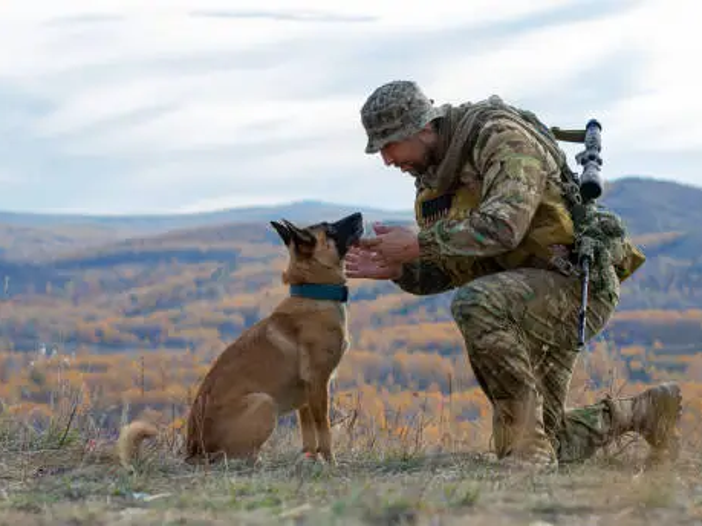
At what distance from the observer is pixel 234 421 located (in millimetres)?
5947

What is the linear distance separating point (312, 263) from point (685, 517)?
3.14m

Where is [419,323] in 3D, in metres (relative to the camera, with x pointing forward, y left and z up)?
(73.76, -4.43, -3.88)

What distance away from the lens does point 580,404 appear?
6.81 metres

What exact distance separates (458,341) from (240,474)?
308 cm

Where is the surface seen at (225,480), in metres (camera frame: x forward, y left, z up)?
(4.89, 0.53, -0.92)

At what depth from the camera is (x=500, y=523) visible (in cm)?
350

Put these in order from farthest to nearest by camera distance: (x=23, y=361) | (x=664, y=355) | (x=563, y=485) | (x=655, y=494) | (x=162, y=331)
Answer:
(x=162, y=331) → (x=664, y=355) → (x=23, y=361) → (x=563, y=485) → (x=655, y=494)

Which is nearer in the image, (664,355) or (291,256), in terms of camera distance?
(291,256)

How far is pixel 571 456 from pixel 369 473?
1214mm

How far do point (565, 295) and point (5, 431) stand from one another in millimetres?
3319

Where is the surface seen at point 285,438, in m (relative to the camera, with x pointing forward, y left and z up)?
(6.91, 0.39, -1.05)

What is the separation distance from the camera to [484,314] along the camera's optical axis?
5.52 m

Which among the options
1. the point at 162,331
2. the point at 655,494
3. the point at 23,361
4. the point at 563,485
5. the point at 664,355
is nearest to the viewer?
the point at 655,494

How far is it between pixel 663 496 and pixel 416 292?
8.72 ft

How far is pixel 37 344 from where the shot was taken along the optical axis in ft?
25.3

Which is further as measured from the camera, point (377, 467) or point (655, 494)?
point (377, 467)

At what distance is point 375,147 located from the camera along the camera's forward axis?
5.84 metres

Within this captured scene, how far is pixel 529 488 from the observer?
461 cm

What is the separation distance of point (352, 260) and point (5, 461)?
7.03ft

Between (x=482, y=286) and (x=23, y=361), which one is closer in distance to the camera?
(x=482, y=286)

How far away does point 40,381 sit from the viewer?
7513 mm

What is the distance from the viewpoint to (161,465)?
5.68m
